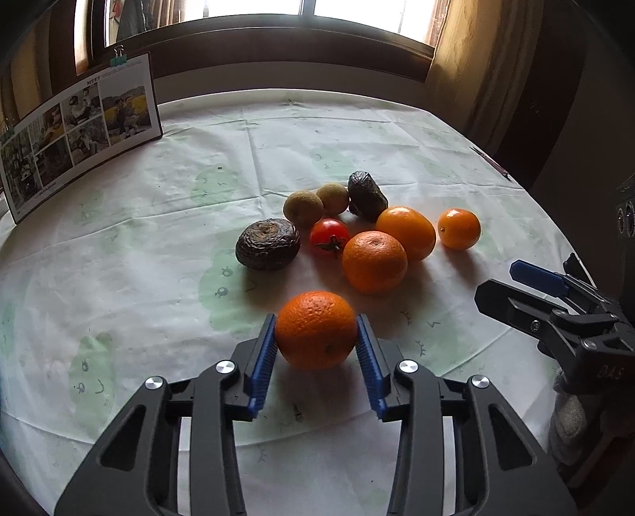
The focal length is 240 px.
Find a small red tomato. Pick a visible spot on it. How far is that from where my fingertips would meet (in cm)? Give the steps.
Where the fingertips would meet: at (314, 323), depth ≈ 13.1 cm
Small red tomato: at (329, 235), depth ≈ 15.2 cm
Ahead = object depth − fingertip depth = 15.2 − 13.1 = 2.1 cm
Right of the fingertips ≈ 0.9 cm
Down from the fingertips ≈ -5.0 cm
Distance = √(ahead² + right² + down²) = √(2.1² + 0.9² + (-5.0)²) = 5.5 cm
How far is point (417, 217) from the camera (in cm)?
15.5
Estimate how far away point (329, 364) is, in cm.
10.5
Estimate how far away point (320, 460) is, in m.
0.089
